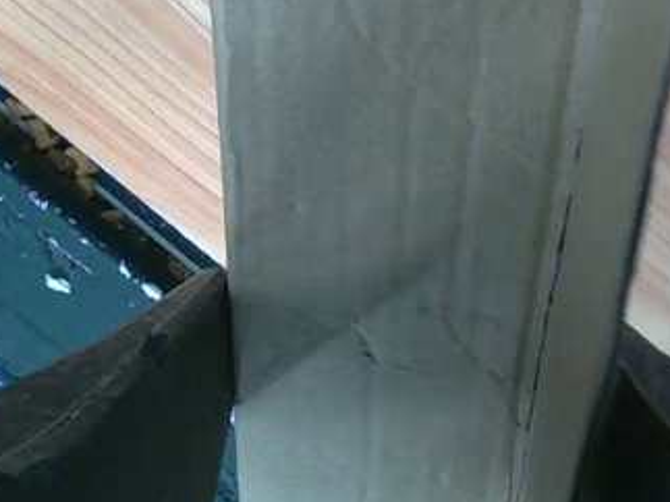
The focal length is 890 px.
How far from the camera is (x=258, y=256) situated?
0.424ft

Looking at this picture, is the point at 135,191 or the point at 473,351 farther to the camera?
the point at 135,191

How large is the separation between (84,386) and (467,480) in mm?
70

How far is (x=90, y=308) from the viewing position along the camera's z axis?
0.270 metres

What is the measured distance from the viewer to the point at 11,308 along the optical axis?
275mm

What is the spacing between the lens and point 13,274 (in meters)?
0.267

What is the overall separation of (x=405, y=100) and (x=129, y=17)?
122 mm

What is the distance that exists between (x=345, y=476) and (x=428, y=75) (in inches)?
2.73

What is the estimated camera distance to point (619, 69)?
10.6cm

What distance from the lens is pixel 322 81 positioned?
0.376ft

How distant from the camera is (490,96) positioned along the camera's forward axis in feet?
0.368

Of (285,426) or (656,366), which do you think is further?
(285,426)

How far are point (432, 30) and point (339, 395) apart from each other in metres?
0.060

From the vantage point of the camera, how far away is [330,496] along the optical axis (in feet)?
0.494

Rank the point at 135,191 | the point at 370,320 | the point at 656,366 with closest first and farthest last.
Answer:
the point at 656,366, the point at 370,320, the point at 135,191

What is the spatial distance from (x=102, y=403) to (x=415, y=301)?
5.0 centimetres

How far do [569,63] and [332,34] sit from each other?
0.098 feet

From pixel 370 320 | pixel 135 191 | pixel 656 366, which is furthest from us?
pixel 135 191

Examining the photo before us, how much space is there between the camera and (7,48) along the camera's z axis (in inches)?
8.91

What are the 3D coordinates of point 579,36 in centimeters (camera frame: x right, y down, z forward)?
(3.0, -2.6, 10.6)

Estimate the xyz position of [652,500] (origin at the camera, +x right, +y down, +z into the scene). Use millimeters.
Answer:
(28, 22, 77)

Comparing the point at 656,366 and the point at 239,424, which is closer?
the point at 656,366

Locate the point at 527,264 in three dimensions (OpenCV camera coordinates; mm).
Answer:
(27, 2, 124)
